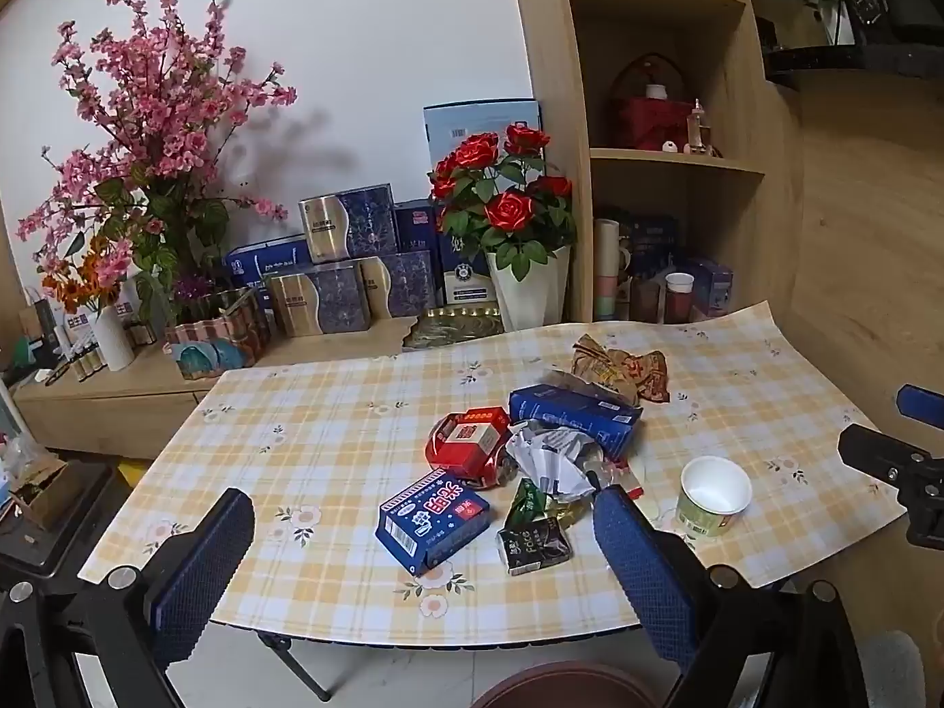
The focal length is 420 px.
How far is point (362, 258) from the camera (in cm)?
96.0
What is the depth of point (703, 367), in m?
0.613
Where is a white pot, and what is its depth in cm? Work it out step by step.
Position in the image: (531, 297)
Edge pixels: (496, 292), (565, 286)
Apparent size = sqrt((565 - 496)**2 + (292 - 286)**2) = 69 px
Real size ~ 13.9 cm
Depth = focal length * real size / apparent size = 420 * 13.9 / 69 = 84.6 cm
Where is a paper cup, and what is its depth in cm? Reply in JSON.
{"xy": [714, 496], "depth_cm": 36.9}
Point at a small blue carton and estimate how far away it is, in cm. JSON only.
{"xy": [431, 521], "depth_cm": 39.4}
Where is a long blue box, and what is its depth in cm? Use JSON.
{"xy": [573, 417], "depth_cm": 43.8}
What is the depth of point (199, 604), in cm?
7.4
